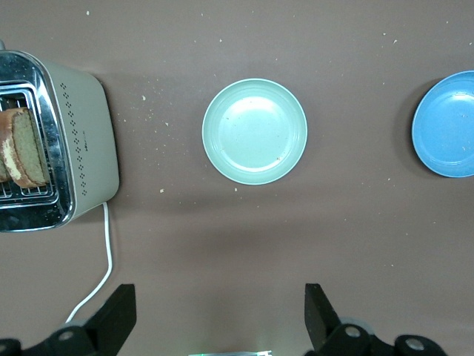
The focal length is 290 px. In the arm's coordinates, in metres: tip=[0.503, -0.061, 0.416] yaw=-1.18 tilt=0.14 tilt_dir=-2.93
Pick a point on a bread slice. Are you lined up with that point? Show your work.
Bread slice: at (18, 144)
Where the gripper would land: (239, 165)
Error right in the image ≈ -0.270 m
Error up in the image ≈ 0.068 m
Image right, in the arm's axes = (cos(yaw), sin(yaw)) = (cos(-1.18), sin(-1.18)) = (0.381, -0.925)
Image up, in the arm's axes = (-sin(yaw), cos(yaw)) = (0.925, 0.381)
Move = error right × image right + error up × image up = -0.270 × (0.381, -0.925) + 0.068 × (0.925, 0.381) = (-0.040, 0.276) m
Target = tip + move = (0.503, -0.061) + (-0.040, 0.276) = (0.463, 0.215) m
Distance to move = √((-0.040)² + 0.276²) = 0.279 m
Lined up (within 0.02 m)? 0.279 ≥ 0.02, so no
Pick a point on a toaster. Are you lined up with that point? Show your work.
Toaster: at (64, 99)
Where the gripper would land: (239, 165)
Error right in the image ≈ -0.244 m
Error up in the image ≈ 0.125 m
Image right, in the arm's axes = (cos(yaw), sin(yaw)) = (cos(-1.18), sin(-1.18)) = (0.381, -0.925)
Image up, in the arm's axes = (-sin(yaw), cos(yaw)) = (0.925, 0.381)
Move = error right × image right + error up × image up = -0.244 × (0.381, -0.925) + 0.125 × (0.925, 0.381) = (0.023, 0.273) m
Target = tip + move = (0.503, -0.061) + (0.023, 0.273) = (0.526, 0.212) m
Distance to move = √(0.023² + 0.273²) = 0.274 m
Lined up (within 0.02 m)? 0.274 ≥ 0.02, so no
